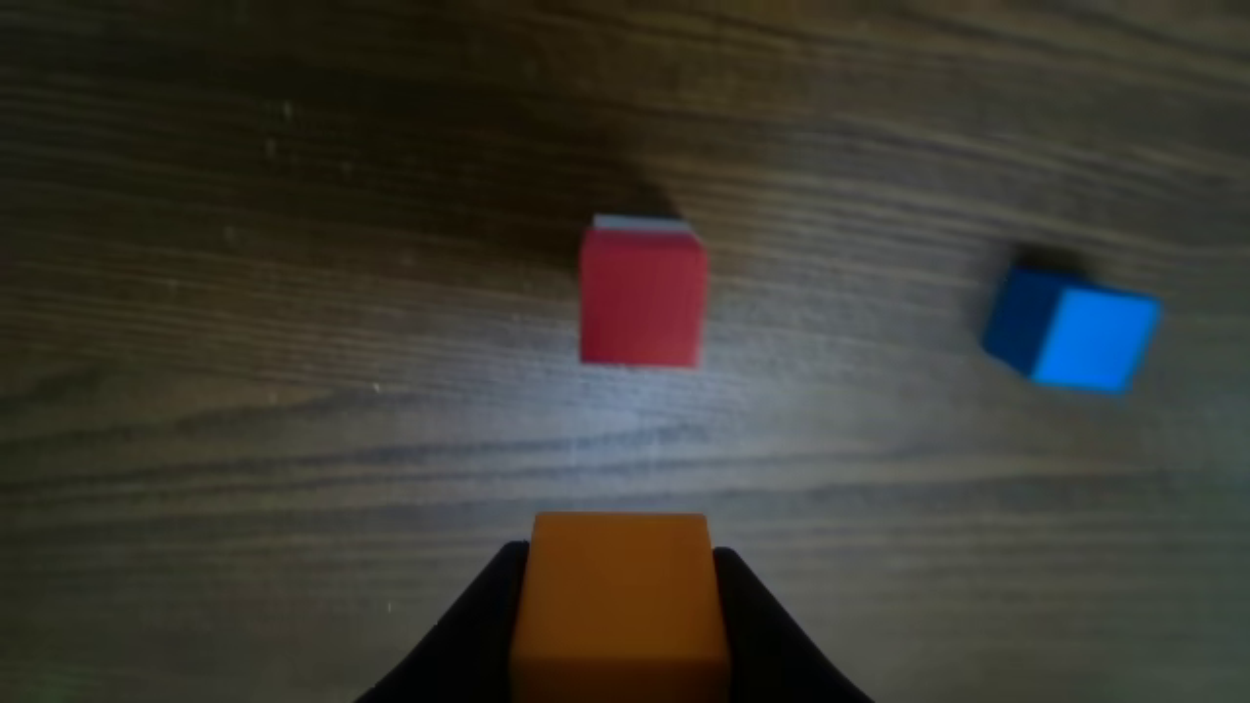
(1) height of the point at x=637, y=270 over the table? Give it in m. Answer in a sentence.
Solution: Its height is 0.054 metres.
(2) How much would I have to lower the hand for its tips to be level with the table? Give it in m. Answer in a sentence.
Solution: The drop is 0.101 metres.
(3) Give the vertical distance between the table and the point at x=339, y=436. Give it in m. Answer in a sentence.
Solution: It's 0.000 metres up.
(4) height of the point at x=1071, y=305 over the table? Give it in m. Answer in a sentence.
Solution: It's 0.026 metres up.
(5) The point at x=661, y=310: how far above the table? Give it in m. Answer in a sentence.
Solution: Its height is 0.054 metres.
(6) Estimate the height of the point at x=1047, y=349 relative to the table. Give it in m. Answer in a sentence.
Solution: Its height is 0.026 metres.
